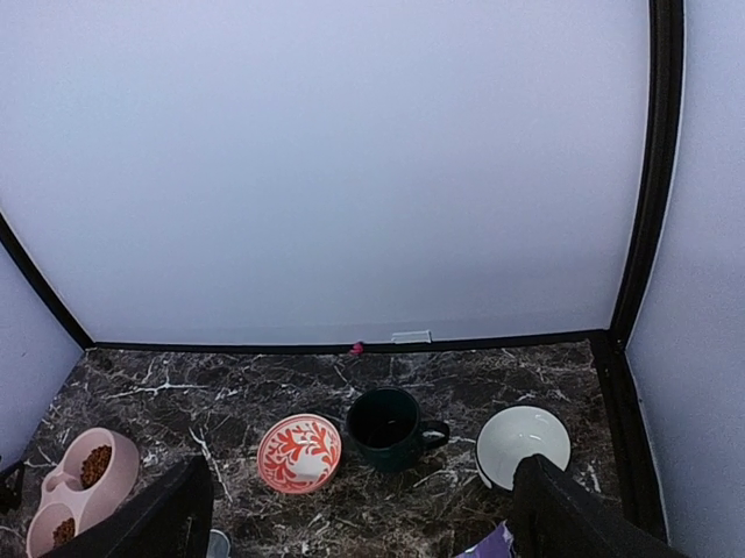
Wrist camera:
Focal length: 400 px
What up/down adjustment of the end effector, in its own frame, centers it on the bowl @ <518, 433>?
25.5cm down
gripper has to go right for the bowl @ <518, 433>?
yes
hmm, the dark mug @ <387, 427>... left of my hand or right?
right
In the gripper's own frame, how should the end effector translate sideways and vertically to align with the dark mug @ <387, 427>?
3.3cm to the right, then 30.8cm down
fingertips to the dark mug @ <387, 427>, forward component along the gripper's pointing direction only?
approx. 31.2cm
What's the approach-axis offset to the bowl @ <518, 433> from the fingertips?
approx. 24.1cm
